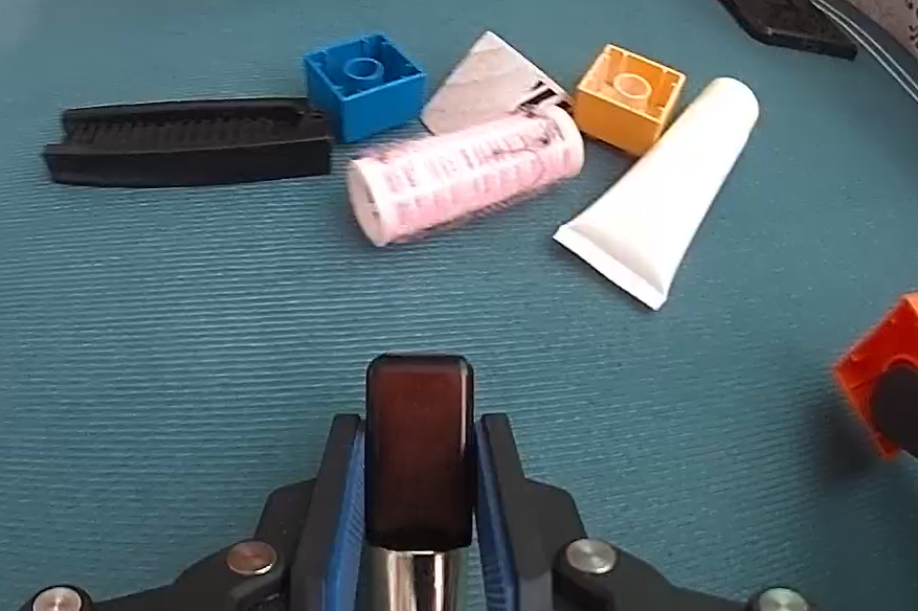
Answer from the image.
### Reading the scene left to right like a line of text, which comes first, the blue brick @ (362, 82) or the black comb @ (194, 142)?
the black comb

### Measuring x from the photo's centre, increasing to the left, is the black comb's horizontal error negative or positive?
positive

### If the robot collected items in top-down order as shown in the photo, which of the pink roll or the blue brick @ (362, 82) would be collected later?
the pink roll

